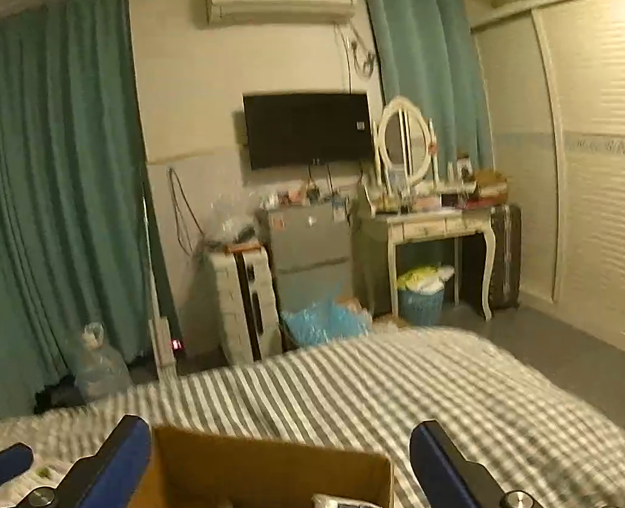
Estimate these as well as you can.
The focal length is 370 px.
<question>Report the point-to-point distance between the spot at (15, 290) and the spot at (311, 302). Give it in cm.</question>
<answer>Around 168 cm.</answer>
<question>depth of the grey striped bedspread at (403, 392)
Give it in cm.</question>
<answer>Around 47 cm.</answer>
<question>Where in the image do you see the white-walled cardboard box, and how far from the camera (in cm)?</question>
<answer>Can't see any white-walled cardboard box.</answer>
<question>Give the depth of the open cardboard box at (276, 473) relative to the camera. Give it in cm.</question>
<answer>Around 28 cm.</answer>
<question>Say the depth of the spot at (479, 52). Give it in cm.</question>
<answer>Around 228 cm.</answer>
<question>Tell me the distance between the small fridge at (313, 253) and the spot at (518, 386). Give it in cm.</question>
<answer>Around 142 cm.</answer>
